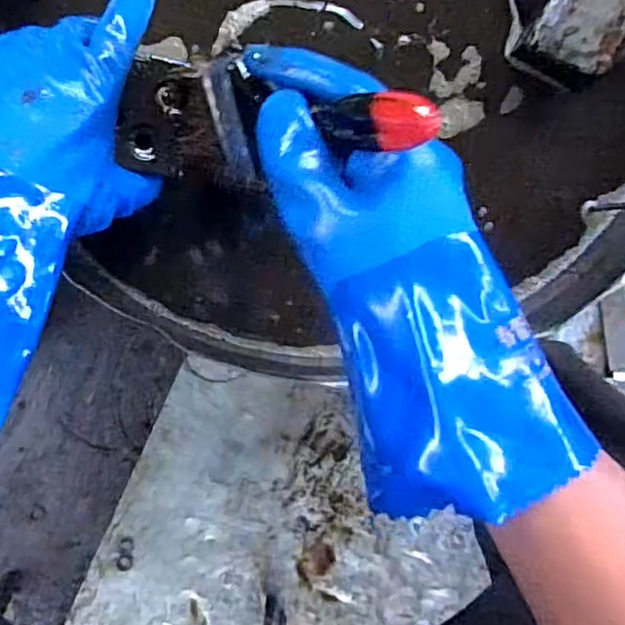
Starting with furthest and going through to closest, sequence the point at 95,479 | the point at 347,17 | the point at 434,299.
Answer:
1. the point at 95,479
2. the point at 347,17
3. the point at 434,299

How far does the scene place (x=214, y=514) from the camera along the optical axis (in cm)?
84.7

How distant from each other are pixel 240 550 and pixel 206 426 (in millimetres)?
169

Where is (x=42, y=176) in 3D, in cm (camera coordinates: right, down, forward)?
(-14.1, -7.1, 30.8)

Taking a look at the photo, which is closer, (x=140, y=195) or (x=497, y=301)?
(x=497, y=301)

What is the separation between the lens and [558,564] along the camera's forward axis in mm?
292

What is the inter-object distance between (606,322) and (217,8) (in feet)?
2.292

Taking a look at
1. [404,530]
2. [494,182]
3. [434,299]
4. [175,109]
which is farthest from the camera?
[404,530]

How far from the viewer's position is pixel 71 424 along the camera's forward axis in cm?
79.6

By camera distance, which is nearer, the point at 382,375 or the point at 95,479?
the point at 382,375

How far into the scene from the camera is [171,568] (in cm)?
84.9

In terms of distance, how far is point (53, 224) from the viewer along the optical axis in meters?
0.312

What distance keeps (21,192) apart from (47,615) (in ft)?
2.312

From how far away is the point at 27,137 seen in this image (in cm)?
30.6

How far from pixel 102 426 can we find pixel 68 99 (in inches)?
22.24

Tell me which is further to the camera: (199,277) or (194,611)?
(194,611)

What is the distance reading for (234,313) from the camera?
47.6cm

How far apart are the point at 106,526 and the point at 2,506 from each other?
0.133 metres

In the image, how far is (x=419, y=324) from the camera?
0.278 metres

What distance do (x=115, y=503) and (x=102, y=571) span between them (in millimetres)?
86

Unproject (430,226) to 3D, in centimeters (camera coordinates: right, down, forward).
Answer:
(5.1, -3.9, 28.2)

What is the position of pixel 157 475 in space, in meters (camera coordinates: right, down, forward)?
(-0.200, 0.202, 0.818)

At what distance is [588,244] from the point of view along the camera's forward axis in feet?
1.678
